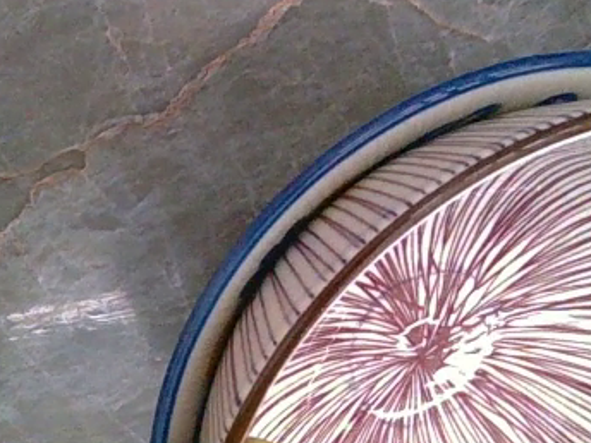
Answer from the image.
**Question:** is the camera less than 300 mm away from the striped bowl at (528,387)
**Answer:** Yes

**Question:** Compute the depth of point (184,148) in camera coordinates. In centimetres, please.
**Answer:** Depth: 13.3 cm.

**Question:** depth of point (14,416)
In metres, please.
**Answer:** Around 0.142 m.

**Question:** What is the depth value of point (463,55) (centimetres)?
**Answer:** I'd estimate 14.6 cm.

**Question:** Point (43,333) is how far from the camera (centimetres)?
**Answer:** Roughly 13.7 cm.

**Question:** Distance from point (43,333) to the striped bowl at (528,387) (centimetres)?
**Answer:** Looks like 10.2 cm.

